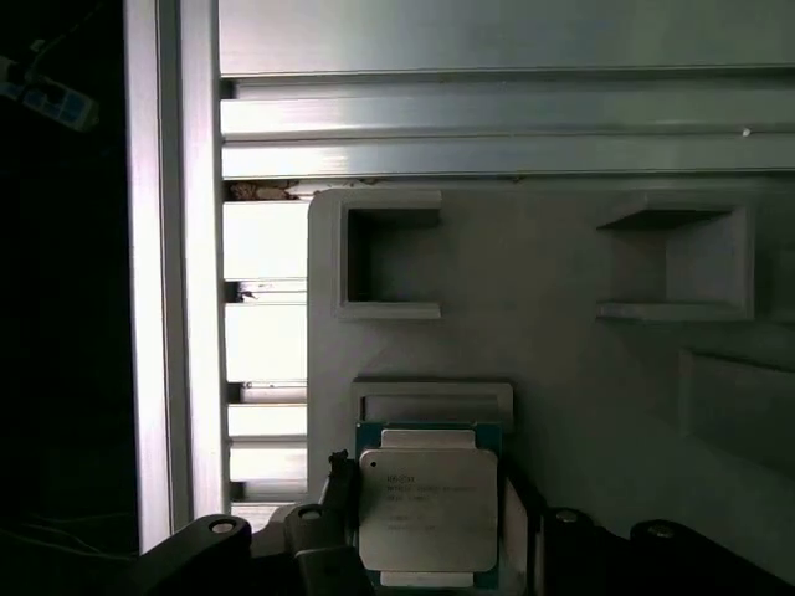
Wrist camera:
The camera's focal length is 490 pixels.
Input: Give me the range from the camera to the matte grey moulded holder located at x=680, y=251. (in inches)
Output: 6.6 inches
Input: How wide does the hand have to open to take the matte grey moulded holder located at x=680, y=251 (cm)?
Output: 4.6 centimetres
